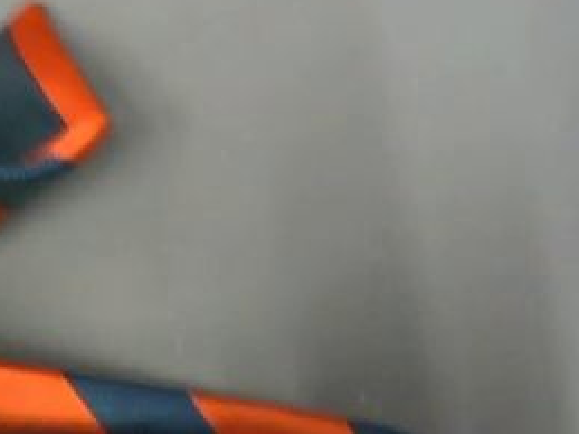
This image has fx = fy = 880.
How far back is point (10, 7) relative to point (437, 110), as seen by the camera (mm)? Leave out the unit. 30
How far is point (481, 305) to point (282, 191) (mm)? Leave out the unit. 49
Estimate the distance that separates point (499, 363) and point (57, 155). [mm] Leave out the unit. 99
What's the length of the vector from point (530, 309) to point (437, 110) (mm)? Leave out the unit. 46
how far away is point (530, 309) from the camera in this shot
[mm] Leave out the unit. 175
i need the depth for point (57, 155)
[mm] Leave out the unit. 183
